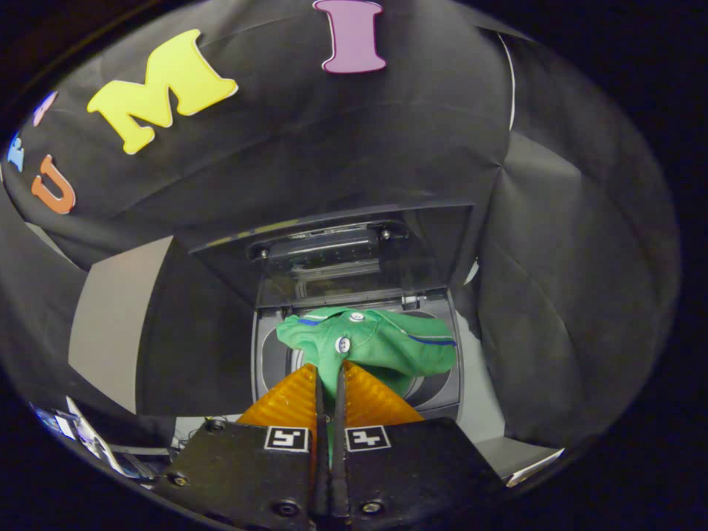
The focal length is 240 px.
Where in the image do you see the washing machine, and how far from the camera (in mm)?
(443, 403), 312 mm

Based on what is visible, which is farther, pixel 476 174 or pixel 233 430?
pixel 476 174

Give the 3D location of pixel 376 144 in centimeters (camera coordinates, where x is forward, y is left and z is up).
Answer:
(55.8, -6.7, 37.0)

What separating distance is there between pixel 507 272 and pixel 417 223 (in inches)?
20.56

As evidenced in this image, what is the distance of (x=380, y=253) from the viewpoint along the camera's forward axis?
0.301m

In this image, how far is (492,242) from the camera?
0.626 m

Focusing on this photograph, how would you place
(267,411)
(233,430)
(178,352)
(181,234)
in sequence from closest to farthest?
(233,430), (267,411), (178,352), (181,234)

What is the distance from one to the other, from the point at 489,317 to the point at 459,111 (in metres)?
0.763

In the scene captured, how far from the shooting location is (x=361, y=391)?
0.343 feet

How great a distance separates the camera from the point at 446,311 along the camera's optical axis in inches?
14.80

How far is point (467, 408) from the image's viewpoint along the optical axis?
0.703 m

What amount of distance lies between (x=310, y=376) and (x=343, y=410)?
38 millimetres

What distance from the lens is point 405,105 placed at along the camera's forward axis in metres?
0.436

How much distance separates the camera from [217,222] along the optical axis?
0.678 meters

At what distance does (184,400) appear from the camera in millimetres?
236

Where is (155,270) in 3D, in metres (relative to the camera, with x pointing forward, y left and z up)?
(0.248, 0.279, -0.007)

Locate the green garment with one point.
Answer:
[381, 342]

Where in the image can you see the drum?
[286, 361]

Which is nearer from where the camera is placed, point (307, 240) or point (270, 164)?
point (307, 240)

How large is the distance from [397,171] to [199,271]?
0.592m
